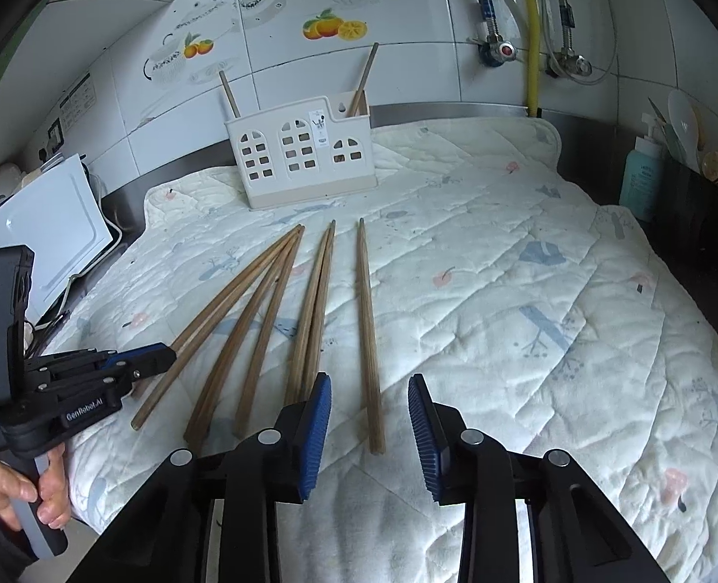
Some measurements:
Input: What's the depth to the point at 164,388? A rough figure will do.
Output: 17 centimetres
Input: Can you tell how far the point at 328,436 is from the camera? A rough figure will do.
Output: 13 centimetres
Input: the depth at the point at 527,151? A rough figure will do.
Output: 39 centimetres
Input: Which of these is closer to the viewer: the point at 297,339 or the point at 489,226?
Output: the point at 297,339
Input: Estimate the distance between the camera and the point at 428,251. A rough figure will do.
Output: 25 centimetres
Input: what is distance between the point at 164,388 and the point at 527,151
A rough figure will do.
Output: 55 centimetres
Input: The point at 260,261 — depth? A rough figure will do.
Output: 27 centimetres
